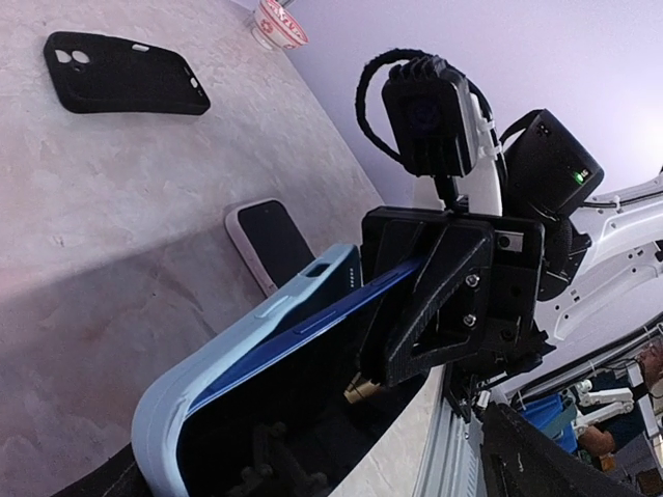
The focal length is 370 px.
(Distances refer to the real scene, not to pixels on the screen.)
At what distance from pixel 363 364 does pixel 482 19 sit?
2.311ft

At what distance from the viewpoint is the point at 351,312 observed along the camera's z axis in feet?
0.357

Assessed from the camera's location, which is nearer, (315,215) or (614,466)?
(315,215)

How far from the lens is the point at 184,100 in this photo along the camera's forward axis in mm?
279

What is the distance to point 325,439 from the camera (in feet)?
0.342

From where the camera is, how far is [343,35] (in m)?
0.664

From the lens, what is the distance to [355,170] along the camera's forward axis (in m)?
0.602

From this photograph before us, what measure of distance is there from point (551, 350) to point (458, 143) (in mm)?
422

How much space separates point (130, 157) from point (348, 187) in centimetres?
35.4

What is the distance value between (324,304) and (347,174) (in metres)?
0.441

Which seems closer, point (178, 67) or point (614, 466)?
point (178, 67)

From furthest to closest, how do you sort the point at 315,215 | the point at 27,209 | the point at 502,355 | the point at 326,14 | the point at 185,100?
1. the point at 326,14
2. the point at 502,355
3. the point at 315,215
4. the point at 185,100
5. the point at 27,209

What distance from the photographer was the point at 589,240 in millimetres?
256

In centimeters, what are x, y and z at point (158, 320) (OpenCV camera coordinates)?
(-9.0, 3.7, 17.4)

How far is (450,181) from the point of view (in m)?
0.170

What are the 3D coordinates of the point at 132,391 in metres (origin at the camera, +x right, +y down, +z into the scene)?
(-0.091, 0.065, 0.142)

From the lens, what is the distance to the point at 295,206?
36.3 centimetres

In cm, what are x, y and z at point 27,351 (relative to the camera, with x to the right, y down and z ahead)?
(-12.4, 4.2, 10.9)

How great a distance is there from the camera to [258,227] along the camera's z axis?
0.885 feet

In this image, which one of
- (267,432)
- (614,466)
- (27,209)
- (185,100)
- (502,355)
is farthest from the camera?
(614,466)

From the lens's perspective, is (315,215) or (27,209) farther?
(315,215)

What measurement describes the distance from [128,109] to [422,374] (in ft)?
0.836
